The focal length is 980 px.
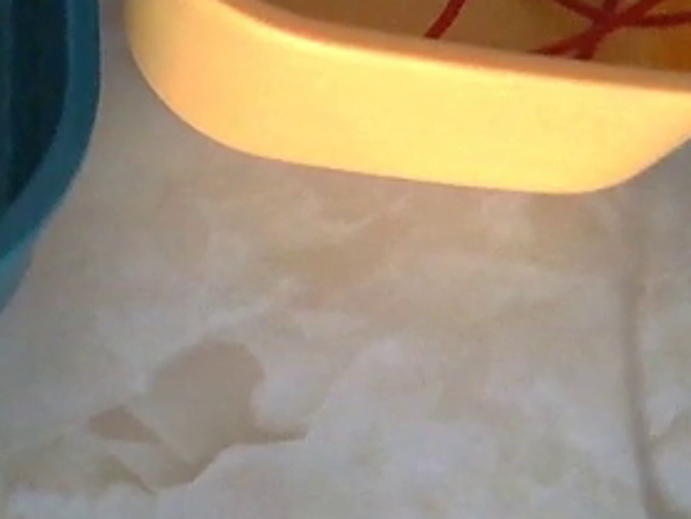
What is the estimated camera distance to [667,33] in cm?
27.1

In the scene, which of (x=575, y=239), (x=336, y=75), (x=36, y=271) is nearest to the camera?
(x=336, y=75)

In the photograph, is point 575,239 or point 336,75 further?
point 575,239

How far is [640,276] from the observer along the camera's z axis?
255 millimetres

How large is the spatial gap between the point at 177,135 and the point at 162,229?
1.02 inches

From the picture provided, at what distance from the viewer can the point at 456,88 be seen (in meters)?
0.191

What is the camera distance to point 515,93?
0.626 ft

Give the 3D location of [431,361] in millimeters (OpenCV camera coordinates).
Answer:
(18, 23, 229)

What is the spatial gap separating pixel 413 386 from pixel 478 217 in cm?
4.8

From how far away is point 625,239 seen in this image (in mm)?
259

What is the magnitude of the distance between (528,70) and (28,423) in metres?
0.120

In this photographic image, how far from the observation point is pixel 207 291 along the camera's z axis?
0.722 feet

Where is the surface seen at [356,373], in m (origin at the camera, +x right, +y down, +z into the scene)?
(0.002, 0.025, 0.223)

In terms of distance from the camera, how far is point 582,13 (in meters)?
0.274

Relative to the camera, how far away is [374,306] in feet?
0.757

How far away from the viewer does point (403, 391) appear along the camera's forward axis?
0.736 feet

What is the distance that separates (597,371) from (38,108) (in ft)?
0.464

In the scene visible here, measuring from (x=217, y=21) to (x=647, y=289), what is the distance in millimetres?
131

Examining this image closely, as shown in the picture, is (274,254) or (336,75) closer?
(336,75)

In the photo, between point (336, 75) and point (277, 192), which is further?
point (277, 192)

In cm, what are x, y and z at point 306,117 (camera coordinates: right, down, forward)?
(-0.8, -3.0, 20.8)

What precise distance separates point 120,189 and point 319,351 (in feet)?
0.194

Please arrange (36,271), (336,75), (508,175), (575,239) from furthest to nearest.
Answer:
1. (575,239)
2. (508,175)
3. (36,271)
4. (336,75)
